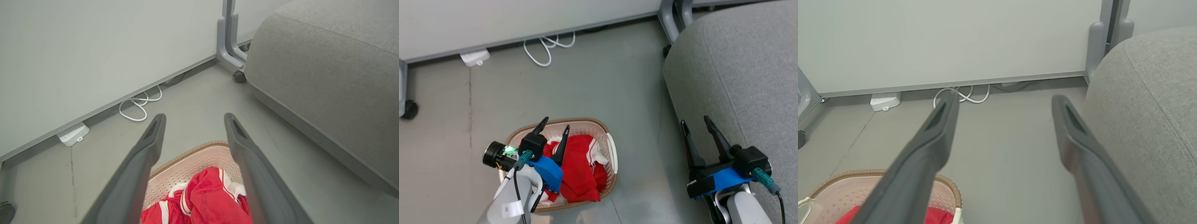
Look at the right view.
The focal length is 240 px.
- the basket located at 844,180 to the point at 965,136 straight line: 12.4 inches
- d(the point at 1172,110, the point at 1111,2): 18.2 inches
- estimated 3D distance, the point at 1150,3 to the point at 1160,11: 1.7 inches
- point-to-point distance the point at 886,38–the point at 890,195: 28.2 inches
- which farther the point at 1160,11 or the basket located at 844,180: the point at 1160,11
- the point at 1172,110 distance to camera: 9.1 inches
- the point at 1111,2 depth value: 22.6 inches
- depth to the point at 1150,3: 22.3 inches
